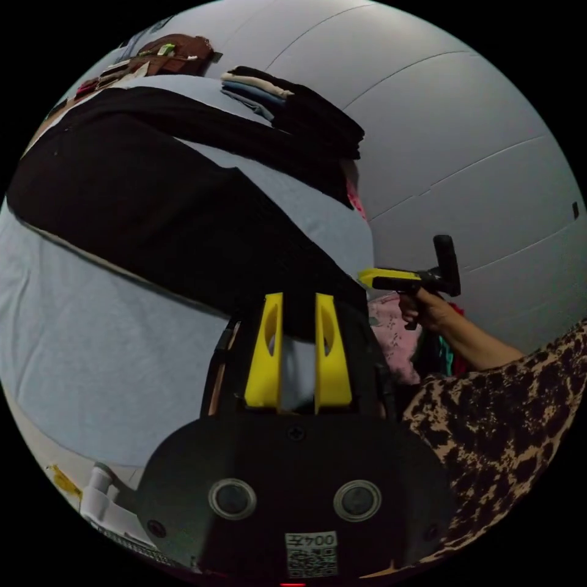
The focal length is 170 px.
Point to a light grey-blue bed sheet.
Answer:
(92, 342)

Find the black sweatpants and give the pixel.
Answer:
(152,202)

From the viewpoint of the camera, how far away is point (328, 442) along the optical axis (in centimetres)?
4.3

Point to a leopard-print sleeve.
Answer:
(508,416)
